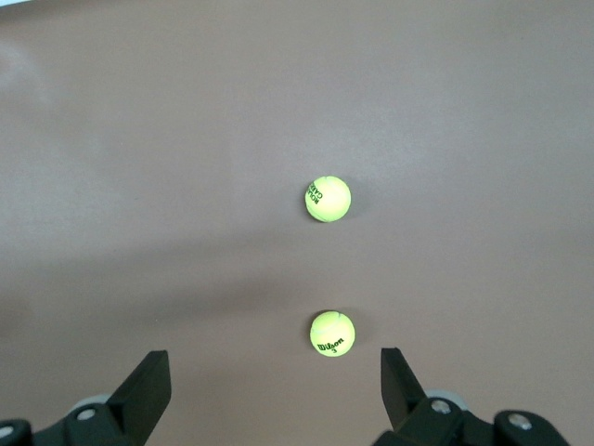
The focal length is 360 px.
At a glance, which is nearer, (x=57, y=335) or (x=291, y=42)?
(x=291, y=42)

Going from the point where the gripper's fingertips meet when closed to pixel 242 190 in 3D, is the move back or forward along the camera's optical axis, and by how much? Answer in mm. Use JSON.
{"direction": "forward", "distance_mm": 405}

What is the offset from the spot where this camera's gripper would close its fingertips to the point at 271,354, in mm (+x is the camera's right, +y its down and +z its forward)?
(-35, 156, 432)

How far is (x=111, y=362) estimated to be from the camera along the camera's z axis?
0.60 m

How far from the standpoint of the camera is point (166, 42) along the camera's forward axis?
547mm

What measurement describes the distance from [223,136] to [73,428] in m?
0.51

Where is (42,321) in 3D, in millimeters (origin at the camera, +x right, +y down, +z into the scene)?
(-430, 162, 595)

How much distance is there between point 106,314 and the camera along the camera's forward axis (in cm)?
59.2

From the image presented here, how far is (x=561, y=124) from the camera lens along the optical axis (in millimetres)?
551

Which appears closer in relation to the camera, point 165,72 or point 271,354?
point 165,72

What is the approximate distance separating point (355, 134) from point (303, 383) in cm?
41.6

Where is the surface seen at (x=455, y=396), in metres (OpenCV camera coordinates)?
(0.262, 0.289, 0.599)

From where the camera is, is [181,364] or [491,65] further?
[181,364]

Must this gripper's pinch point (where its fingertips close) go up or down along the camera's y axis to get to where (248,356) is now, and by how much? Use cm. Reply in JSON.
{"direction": "down", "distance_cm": 16.0}

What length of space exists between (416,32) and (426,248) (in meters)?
0.33

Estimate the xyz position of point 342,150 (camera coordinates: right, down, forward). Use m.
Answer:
(0.067, -0.116, 0.561)

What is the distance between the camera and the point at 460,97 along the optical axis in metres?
0.55

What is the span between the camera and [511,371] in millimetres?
593

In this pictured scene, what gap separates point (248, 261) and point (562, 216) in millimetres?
507

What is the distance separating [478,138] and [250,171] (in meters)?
0.36

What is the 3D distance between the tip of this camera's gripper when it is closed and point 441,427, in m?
0.08

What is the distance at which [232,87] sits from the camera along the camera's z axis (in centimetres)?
55.3

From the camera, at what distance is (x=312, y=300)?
586 millimetres

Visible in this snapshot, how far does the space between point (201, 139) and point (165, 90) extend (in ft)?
0.31

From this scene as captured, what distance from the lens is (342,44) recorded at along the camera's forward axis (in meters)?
0.54
